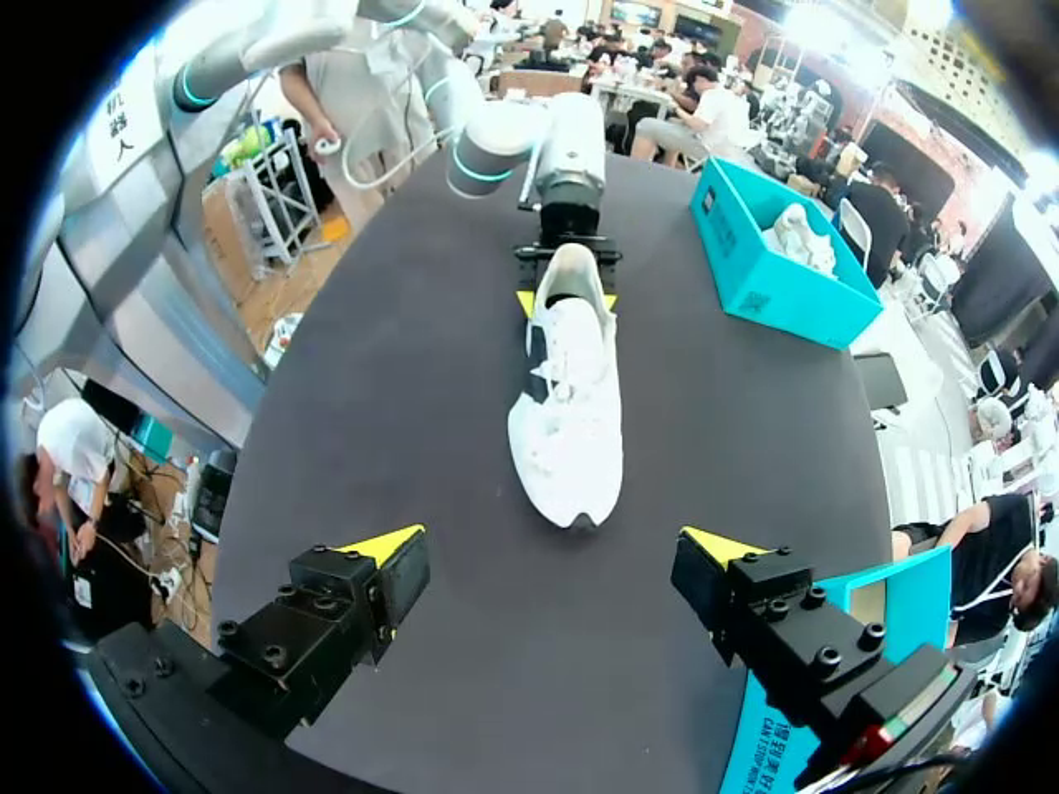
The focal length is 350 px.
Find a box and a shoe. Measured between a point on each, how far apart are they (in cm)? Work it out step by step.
Box: pixel (763, 288), depth ≈ 43.0 cm
Shoe: pixel (565, 420), depth ≈ 30.3 cm
Difference across the image ≈ 35.6 cm
Depth difference = 43.0 - 30.3 = 12.7 cm
Straight-line distance = sqrt(difference across the image^2 + depth difference^2) = sqrt(35.6^2 + 12.7^2) = 37.8 cm
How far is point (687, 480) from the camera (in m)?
0.363
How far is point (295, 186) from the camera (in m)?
1.358
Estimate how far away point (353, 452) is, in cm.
33.9
